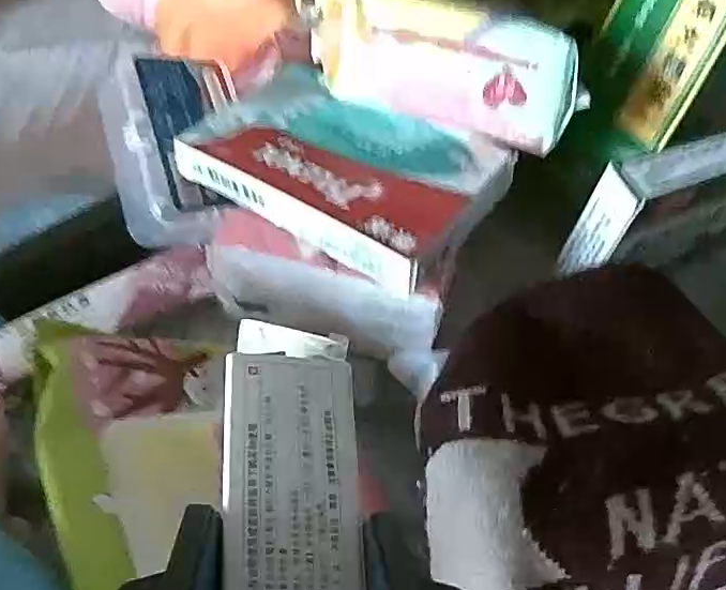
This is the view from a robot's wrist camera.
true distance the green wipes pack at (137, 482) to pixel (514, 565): 103 millimetres.
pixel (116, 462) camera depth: 170 millimetres.
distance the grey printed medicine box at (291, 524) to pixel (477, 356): 102 millimetres.
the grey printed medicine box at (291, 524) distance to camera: 111 millimetres.
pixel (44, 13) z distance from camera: 463 millimetres.
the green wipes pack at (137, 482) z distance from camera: 169 millimetres.
